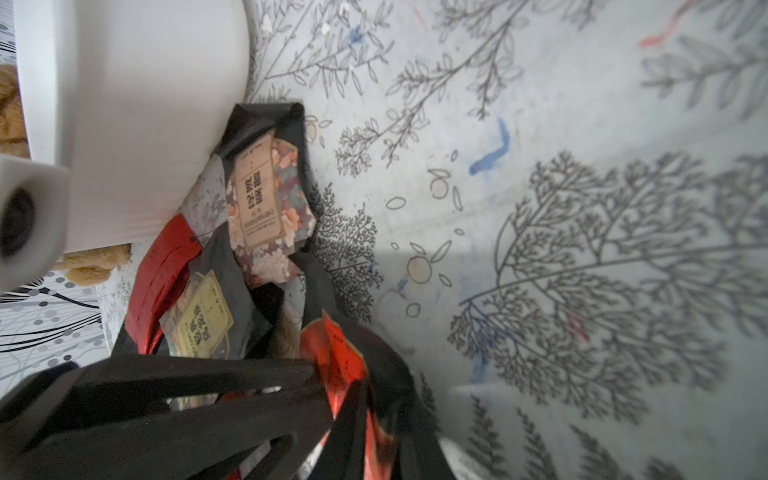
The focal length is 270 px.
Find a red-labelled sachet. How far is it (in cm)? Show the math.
Location: (164, 272)
Edge pixels: (133, 339), (186, 223)
Span in pixels = sqrt((186 - 133)^2 + (339 - 223)^2) = 128 px
True span ≈ 9.8 cm
Depth = focal length * true span / span in pixels = 270 * 9.8 / 128 = 20.7 cm
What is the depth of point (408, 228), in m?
0.09
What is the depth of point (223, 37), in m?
0.12
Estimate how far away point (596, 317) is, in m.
0.06
